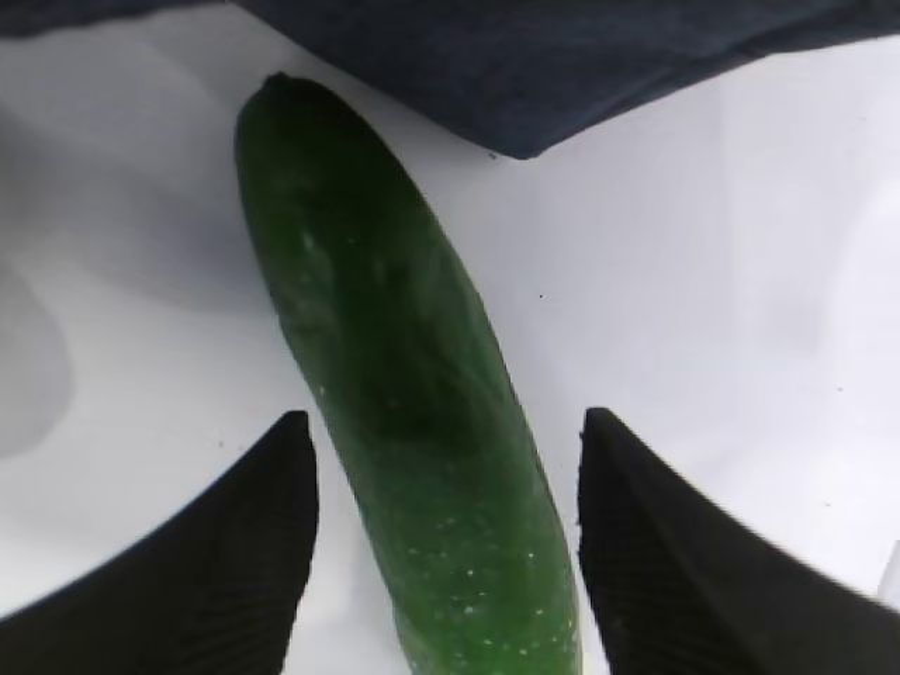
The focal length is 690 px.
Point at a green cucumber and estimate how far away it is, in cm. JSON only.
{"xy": [386, 326], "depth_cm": 13.0}
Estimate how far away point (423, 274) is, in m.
0.13
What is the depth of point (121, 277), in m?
0.14
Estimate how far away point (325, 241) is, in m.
0.13
